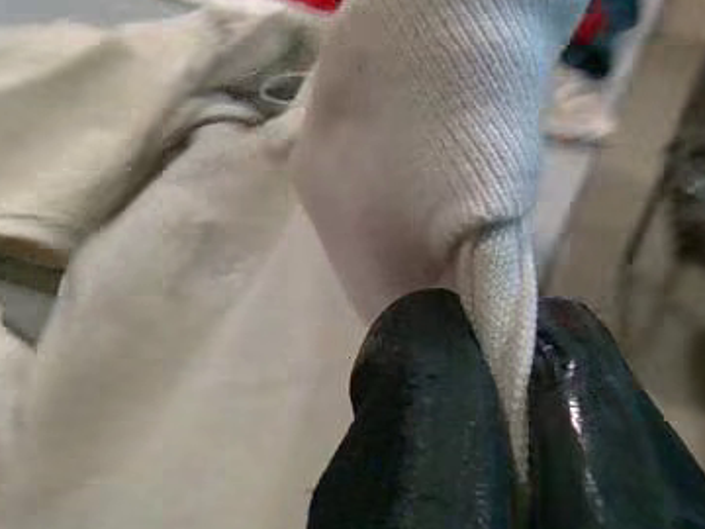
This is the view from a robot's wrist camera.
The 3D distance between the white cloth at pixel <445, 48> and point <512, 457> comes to 0.043 meters.
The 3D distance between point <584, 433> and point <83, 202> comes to 0.390 meters.
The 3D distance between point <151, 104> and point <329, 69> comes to 0.373 meters.
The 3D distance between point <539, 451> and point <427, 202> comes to 0.029 meters.
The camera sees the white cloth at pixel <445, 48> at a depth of 0.083 meters.
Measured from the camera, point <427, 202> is 0.084 meters away.
